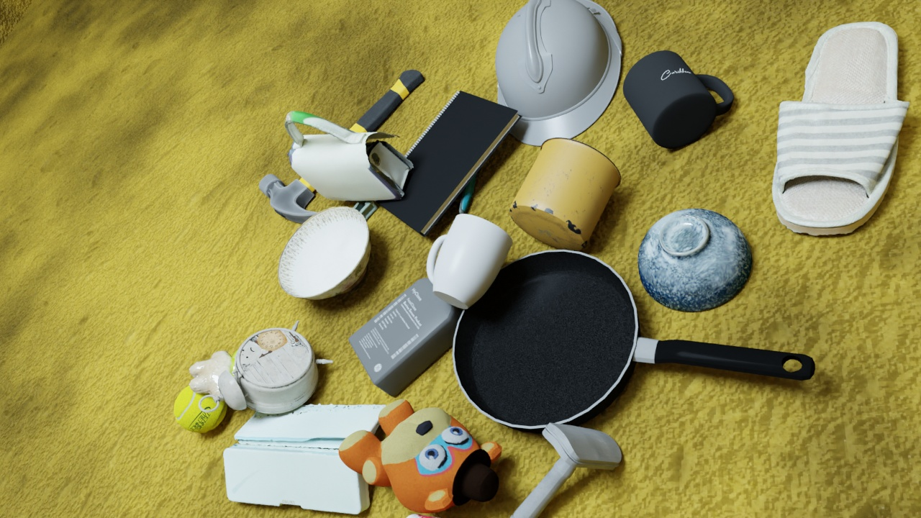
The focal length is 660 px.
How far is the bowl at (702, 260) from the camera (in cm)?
67.4
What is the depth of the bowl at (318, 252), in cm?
90.4
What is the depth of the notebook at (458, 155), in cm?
92.1
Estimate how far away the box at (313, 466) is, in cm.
77.7
